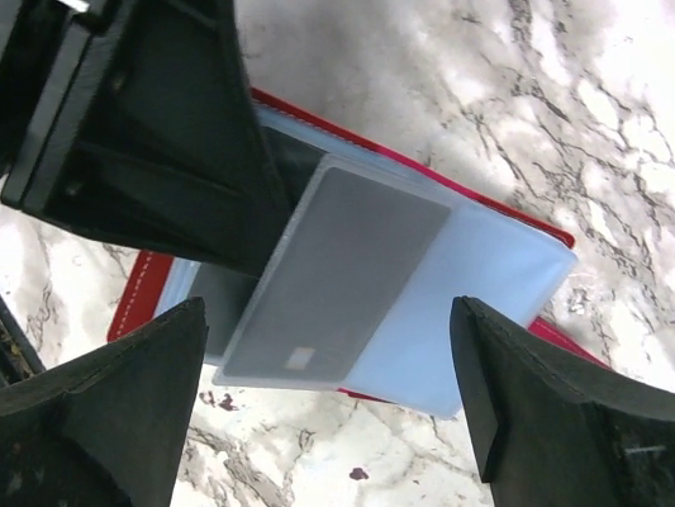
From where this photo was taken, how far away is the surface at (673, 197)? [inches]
Roughly 8.0 in.
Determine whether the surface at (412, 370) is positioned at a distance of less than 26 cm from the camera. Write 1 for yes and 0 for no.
1
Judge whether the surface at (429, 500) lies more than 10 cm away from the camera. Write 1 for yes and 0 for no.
1
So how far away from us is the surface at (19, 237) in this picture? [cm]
Roughly 27.4 cm.
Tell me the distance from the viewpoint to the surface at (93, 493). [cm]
Roughly 8.5 cm.
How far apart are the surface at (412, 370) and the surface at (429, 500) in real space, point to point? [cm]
Roughly 9.5 cm.
